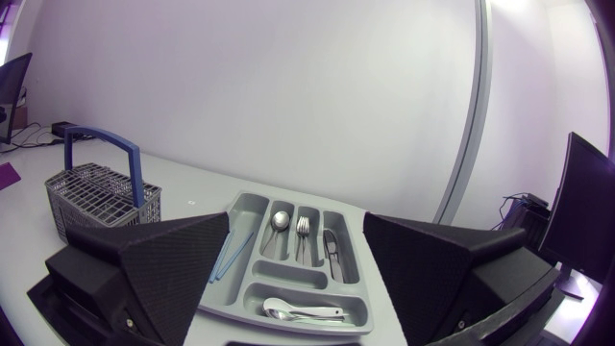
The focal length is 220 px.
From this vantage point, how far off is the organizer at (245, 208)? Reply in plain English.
The distance between the lens and the organizer at (245, 208) is 21.9 inches.
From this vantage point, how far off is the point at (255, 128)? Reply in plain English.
The distance between the lens and the point at (255, 128) is 30.0 inches.
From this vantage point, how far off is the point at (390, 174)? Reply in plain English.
The distance between the lens and the point at (390, 174) is 31.7 inches.
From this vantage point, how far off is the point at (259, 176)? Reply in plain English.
The distance between the lens and the point at (259, 176) is 31.7 inches.
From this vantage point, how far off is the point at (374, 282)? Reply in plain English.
The distance between the lens and the point at (374, 282) is 15.4 inches.
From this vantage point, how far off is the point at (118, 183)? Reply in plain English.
The distance between the lens and the point at (118, 183) is 11.4 inches.
